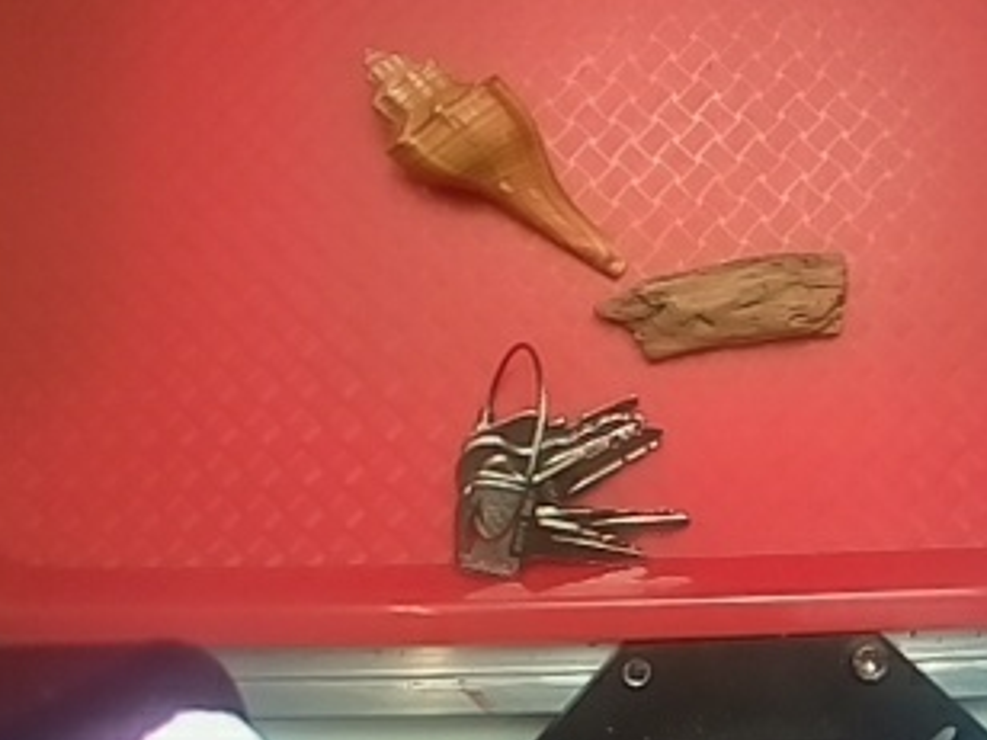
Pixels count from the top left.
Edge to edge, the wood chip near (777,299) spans 23 millimeters.
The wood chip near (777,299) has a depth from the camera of 288 millimeters.
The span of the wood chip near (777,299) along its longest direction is 64 millimeters.
